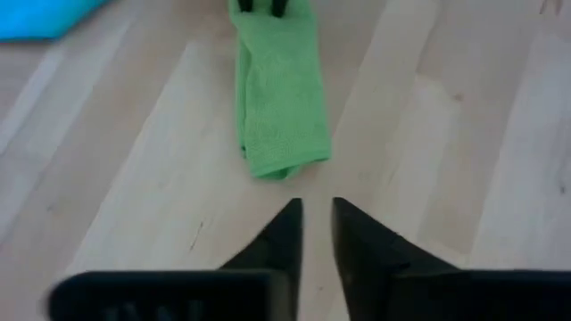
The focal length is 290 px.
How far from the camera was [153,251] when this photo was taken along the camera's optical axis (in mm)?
206

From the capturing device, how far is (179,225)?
0.690ft

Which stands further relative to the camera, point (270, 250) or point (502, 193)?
point (502, 193)

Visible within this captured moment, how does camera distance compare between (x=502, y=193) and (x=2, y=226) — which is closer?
(x=2, y=226)

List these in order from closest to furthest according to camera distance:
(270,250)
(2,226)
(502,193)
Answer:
1. (270,250)
2. (2,226)
3. (502,193)

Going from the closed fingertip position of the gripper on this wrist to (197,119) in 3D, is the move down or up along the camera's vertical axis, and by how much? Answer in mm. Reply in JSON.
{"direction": "up", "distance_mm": 53}

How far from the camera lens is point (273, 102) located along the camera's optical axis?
8.28 inches

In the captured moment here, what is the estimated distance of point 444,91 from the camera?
0.824 feet

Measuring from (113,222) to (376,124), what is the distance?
215 mm

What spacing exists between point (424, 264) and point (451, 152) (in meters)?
0.214

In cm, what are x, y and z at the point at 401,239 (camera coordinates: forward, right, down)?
(7.3, 2.9, 1.9)

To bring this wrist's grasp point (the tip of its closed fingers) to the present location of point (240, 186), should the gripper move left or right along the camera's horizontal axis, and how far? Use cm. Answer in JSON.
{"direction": "left", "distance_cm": 4.6}

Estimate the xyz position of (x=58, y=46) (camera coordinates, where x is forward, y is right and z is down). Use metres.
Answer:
(0.223, -0.179, -0.091)

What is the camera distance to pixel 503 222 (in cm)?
23.7

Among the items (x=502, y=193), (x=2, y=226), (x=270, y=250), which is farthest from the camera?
(x=502, y=193)

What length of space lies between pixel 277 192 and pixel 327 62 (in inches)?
4.60

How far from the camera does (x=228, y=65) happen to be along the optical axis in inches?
9.23

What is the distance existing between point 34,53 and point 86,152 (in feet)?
0.291

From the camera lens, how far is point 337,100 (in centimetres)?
23.9

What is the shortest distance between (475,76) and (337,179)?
161 millimetres

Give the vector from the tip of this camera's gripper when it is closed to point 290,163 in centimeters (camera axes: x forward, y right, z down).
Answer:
(9.6, -0.8, -1.9)

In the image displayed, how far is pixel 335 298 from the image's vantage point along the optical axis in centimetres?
21.3

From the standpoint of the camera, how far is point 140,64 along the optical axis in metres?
0.227

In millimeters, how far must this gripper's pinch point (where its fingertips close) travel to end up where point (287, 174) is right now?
109

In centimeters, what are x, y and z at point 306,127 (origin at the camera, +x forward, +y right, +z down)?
(21.2, 1.4, -2.6)

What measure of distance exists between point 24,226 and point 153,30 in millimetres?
173
